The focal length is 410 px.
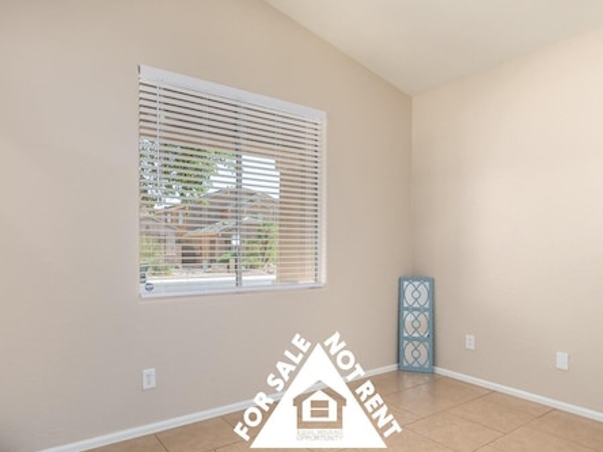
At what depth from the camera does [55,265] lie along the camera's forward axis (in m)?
2.30

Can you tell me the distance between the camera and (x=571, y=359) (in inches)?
117

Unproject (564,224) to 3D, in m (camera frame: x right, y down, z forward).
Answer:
(1.92, 0.00, 3.05)

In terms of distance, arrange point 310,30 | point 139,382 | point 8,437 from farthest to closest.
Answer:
1. point 310,30
2. point 139,382
3. point 8,437

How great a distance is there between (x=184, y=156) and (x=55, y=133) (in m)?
0.76

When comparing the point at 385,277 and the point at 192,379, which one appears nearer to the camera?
the point at 192,379

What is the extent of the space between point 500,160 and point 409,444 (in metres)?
2.33

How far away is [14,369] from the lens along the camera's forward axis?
2160 mm

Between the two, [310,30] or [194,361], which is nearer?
[194,361]

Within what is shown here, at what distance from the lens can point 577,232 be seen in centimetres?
297

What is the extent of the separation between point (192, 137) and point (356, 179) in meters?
1.52

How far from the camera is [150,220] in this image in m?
2.67

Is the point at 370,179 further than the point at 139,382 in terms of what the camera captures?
Yes

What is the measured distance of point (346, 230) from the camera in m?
3.63

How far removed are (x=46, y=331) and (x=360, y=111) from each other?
9.63ft

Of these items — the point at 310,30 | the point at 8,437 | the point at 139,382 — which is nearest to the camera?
the point at 8,437

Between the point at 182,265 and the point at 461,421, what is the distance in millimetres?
2195

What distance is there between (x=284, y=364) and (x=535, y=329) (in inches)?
77.4

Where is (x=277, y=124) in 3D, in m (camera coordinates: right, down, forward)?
(-0.19, -0.80, 3.31)

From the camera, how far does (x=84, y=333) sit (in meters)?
2.37

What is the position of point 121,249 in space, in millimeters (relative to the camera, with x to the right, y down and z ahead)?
(-1102, 144, 2518)

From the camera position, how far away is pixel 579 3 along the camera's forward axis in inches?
108

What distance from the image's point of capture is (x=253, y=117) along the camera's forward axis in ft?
10.4
